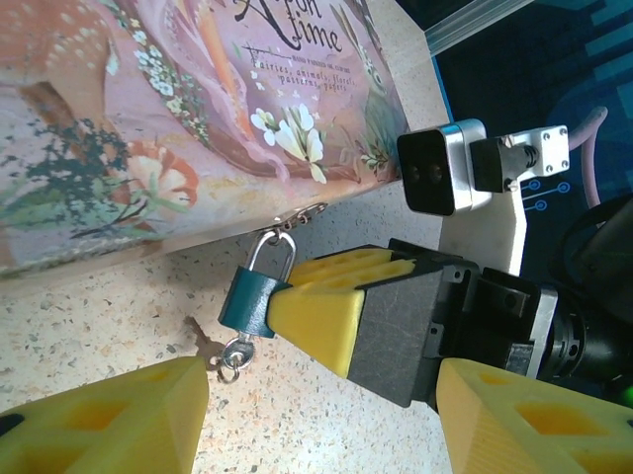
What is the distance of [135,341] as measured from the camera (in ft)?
0.52

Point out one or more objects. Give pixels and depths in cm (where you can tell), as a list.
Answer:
- key (218, 352)
- tin box (148, 128): 9.3 cm
- padlock (252, 301): 15.3 cm

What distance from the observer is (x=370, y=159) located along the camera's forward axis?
17.9cm

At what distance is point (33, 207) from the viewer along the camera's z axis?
7.2 cm

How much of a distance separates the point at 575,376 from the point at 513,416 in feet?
0.55

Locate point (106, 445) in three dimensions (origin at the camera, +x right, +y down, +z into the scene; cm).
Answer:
(-3.1, 3.1, 5.6)

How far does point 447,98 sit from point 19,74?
0.78 m

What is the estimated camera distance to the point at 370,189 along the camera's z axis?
0.18 meters

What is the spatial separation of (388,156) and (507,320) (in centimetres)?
9.4

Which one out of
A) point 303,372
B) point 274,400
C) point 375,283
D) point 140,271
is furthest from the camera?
point 303,372

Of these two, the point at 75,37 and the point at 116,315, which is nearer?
the point at 75,37

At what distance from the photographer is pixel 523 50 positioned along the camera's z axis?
66.4cm

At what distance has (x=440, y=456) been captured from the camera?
333 millimetres

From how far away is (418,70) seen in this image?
60.9 centimetres

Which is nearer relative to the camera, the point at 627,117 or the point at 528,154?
the point at 528,154

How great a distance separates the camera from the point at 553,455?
0.05 meters

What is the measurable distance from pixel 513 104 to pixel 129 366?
72.9cm

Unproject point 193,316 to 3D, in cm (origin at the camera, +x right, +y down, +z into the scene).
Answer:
(-5.9, 3.8, 18.4)
